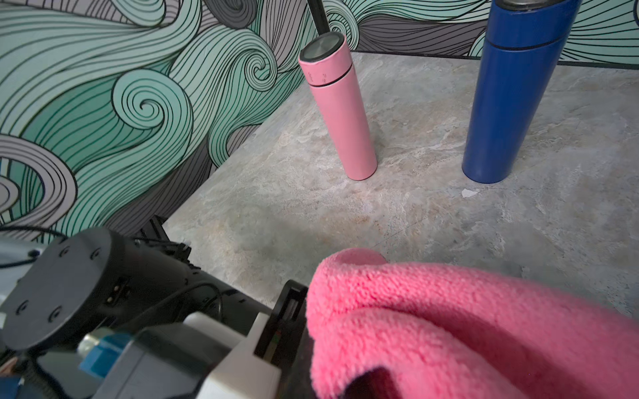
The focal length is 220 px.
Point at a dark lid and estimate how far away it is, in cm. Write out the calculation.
Position in the image: (324, 45)
Edge pixels: (300, 59), (342, 34)
Apparent span = sqrt((342 - 300)**2 + (59 - 34)**2) = 49 px
True span ~ 5.7 cm
Distance = focal length * true span / apparent span = 220 * 5.7 / 49 = 25.6 cm
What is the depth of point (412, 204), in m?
0.37
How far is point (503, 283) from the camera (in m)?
0.06
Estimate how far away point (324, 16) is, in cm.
71.9
